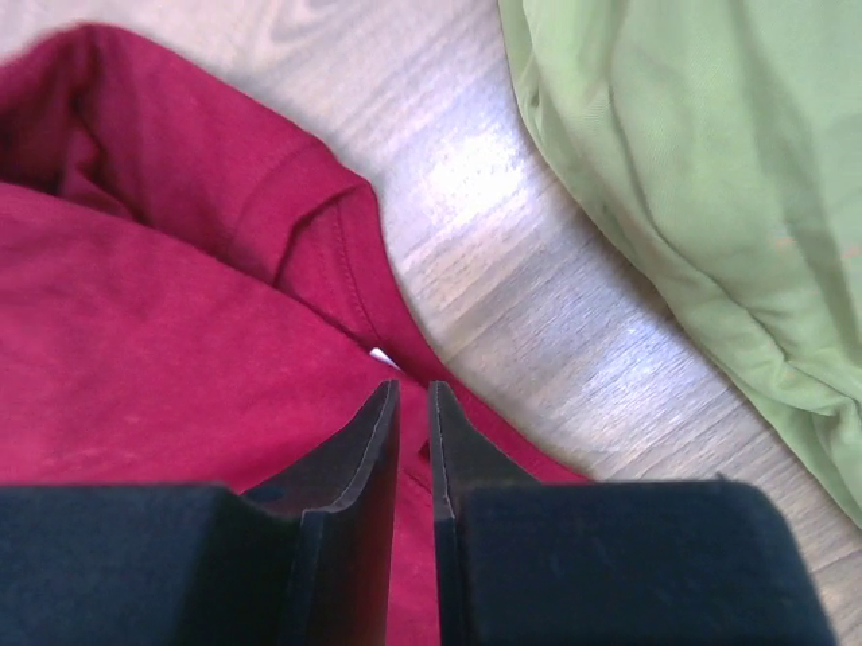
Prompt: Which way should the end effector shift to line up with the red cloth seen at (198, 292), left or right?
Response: Left

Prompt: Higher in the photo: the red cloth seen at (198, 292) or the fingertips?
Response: The red cloth seen at (198, 292)

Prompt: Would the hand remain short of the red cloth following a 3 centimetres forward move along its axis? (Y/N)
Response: Y

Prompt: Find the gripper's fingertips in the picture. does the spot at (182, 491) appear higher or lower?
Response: Lower

